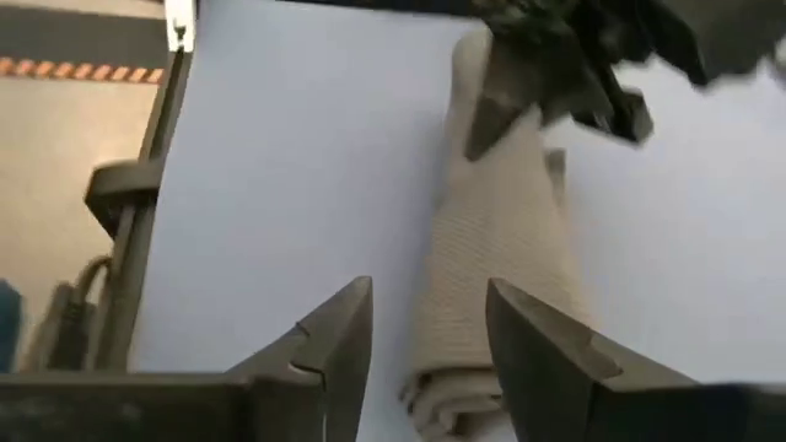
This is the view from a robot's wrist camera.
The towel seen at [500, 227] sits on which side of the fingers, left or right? right
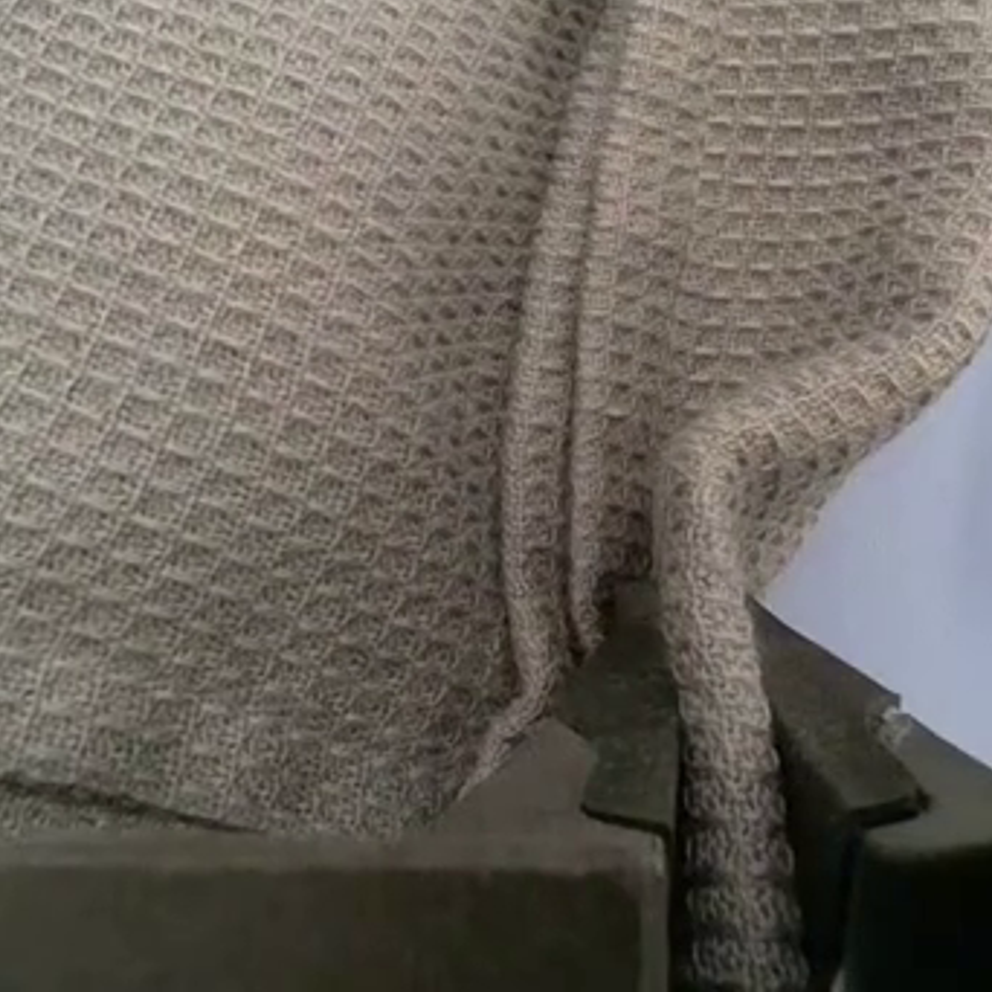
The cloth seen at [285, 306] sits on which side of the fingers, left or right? left
